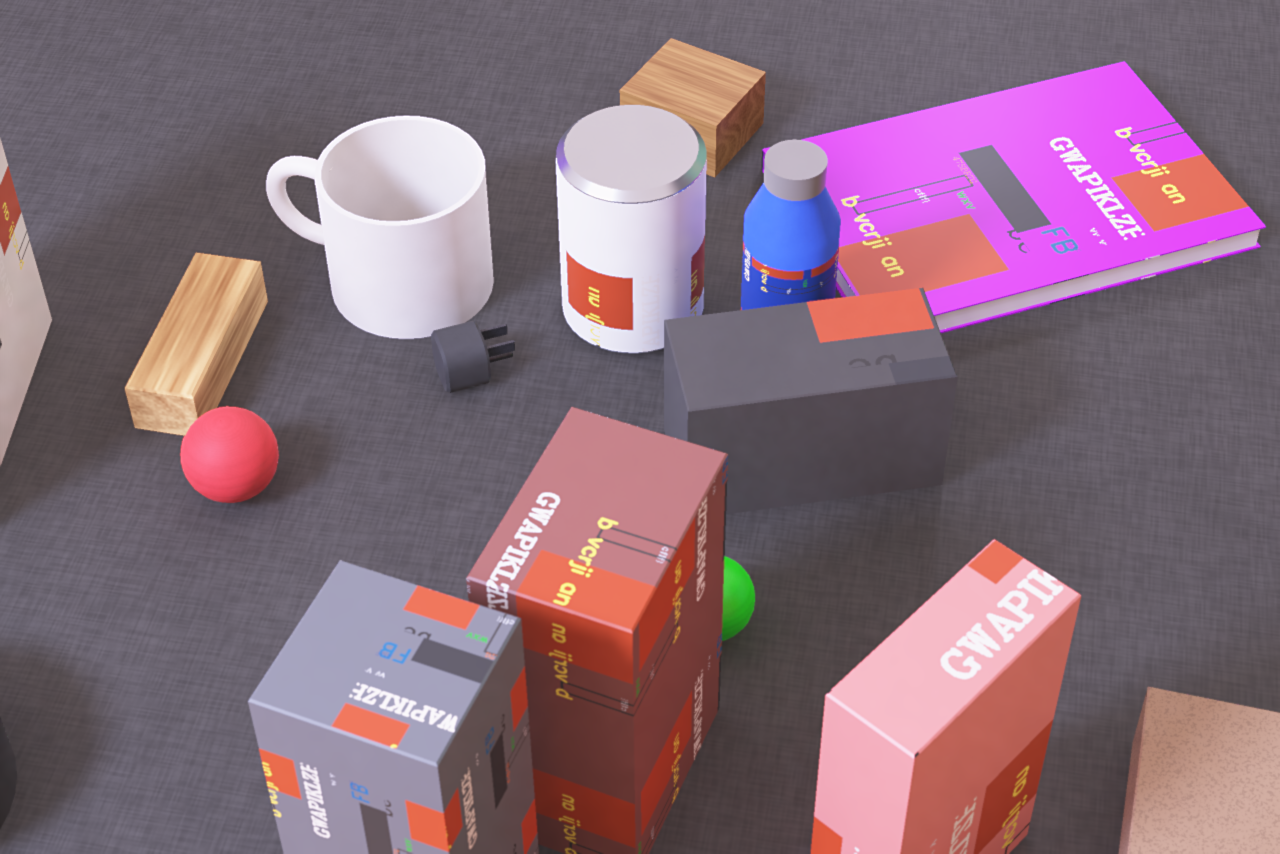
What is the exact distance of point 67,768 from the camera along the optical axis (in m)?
0.938

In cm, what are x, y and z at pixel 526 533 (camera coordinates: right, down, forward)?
(-4.3, 4.0, 80.7)

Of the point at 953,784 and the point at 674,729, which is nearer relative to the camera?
the point at 953,784

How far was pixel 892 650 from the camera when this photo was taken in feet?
2.545

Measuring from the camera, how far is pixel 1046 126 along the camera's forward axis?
1.213m

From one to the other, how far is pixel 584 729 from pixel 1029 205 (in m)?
0.471

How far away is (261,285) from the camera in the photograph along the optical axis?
3.691ft

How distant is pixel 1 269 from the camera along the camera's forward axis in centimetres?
105.1

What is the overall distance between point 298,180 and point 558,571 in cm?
48.4

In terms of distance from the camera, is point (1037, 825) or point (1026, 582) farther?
point (1037, 825)

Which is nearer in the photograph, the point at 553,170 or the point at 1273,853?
the point at 1273,853

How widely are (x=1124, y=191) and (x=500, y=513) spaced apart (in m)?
0.397

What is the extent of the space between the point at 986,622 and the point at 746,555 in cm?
24.6

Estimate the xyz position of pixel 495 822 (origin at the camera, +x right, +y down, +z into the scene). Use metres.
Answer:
(-0.052, 0.144, 0.781)

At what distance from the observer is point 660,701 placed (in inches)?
33.33

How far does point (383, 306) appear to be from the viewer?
43.52 inches

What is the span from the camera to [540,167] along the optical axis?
3.986ft
